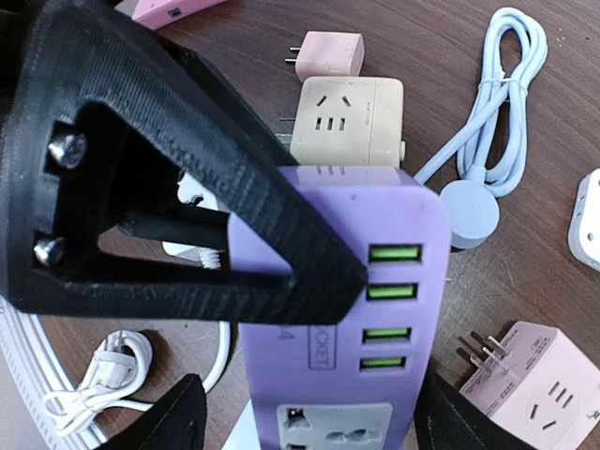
[request] Which one, up or down in the camera frame, makes the tool point straight at the purple USB socket? Tell me briefly.
[reply] In the picture, up.
[request] The gripper needs to line up with the purple USB socket; what side-to-side move does that take, in metres? Tell me briefly.
[reply] Looks like 0.007 m to the right.
